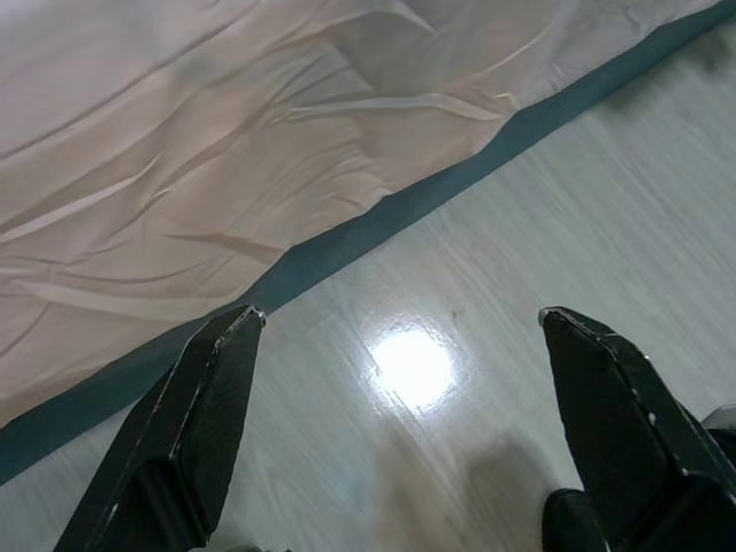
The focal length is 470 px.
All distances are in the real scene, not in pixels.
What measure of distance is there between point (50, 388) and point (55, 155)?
0.18 m

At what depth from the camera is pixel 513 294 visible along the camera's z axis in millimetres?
653

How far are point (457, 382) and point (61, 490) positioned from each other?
47.7 cm

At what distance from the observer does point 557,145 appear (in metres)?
0.74

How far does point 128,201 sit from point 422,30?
6.85 inches

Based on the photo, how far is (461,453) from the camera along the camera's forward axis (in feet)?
1.88

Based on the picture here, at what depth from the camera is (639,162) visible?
753 millimetres

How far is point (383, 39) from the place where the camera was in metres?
0.24

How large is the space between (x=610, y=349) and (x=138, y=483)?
0.08 m

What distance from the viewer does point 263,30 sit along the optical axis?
213 millimetres

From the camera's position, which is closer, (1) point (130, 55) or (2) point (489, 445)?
(1) point (130, 55)

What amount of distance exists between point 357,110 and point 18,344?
0.761 ft

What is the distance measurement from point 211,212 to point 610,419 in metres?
0.24

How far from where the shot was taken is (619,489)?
0.250 ft

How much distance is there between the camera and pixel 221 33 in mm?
208

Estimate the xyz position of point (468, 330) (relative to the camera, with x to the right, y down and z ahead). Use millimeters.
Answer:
(132, 78, 629)

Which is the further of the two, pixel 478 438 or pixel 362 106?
pixel 478 438

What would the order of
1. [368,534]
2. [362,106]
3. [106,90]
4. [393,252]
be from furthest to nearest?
[393,252], [368,534], [362,106], [106,90]

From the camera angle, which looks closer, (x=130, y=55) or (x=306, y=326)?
(x=130, y=55)

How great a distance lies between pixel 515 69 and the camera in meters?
0.33

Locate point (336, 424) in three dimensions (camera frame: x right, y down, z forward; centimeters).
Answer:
(-4.1, 18.5, 57.0)

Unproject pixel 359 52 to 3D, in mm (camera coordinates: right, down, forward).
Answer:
(-5, -111, 238)

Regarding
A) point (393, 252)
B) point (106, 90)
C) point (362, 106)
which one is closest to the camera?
point (106, 90)
